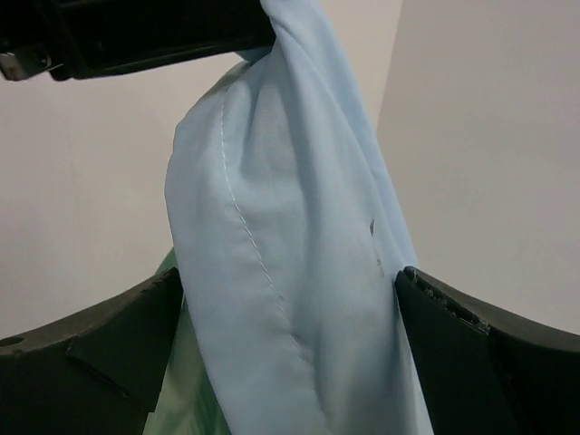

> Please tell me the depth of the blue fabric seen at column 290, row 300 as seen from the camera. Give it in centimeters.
12.4
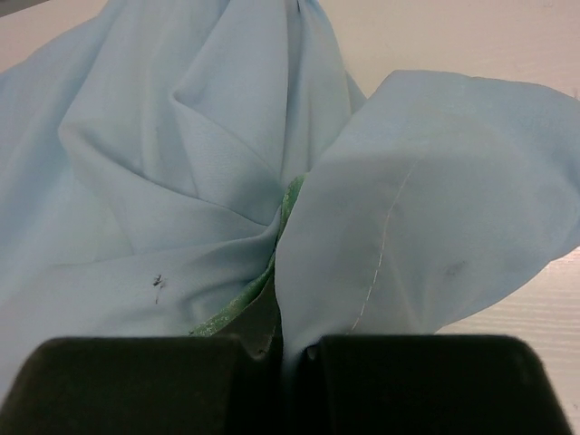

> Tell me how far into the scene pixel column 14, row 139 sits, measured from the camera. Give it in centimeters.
29.8
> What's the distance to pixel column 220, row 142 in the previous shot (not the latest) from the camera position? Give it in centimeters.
12.3
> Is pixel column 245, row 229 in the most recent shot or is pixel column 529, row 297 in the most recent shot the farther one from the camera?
pixel column 529, row 297 in the most recent shot
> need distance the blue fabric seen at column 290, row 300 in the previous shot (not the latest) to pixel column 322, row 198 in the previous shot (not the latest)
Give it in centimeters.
3.7
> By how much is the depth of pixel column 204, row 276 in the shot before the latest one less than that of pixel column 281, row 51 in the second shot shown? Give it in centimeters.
9.0
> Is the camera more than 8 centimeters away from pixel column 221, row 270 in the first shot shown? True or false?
True.
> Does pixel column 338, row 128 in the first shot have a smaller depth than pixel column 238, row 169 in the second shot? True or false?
True.
